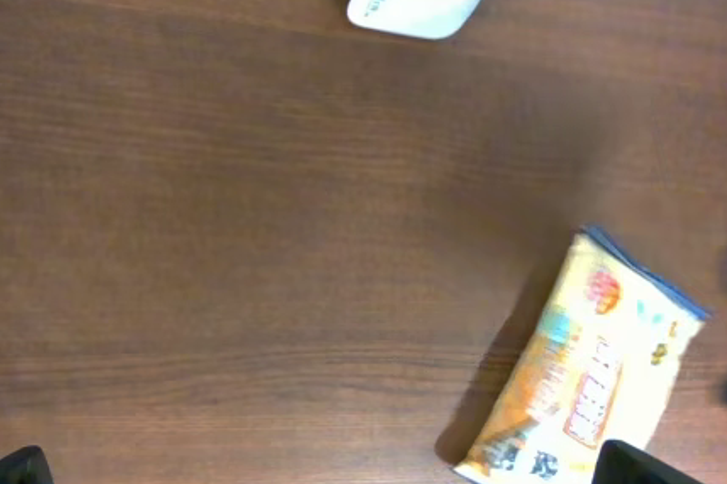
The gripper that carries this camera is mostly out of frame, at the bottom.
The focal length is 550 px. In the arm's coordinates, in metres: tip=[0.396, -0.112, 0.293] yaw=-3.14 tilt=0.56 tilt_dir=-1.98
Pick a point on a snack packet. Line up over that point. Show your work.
Snack packet: pixel (587, 391)
Where the gripper would land: (219, 348)
Offset right in the image ≈ 0.283 m
Offset up in the image ≈ -0.034 m
Image right, in the arm's axes = (cos(yaw), sin(yaw)) = (cos(-3.14), sin(-3.14)) = (-1.000, -0.002)
Image up, in the arm's axes = (-sin(yaw), cos(yaw)) = (0.002, -1.000)
Move = offset right × image right + offset up × image up = 0.283 × (-1.000, -0.002) + (-0.034) × (0.002, -1.000) = (-0.283, 0.033) m
Goal = tip + move = (0.396, -0.112) + (-0.283, 0.033) = (0.113, -0.079) m
Distance to move = √((-0.283)² + 0.033²) = 0.285 m
Lined up to begin with (within 0.02 m)? 0.285 ≥ 0.02, so no
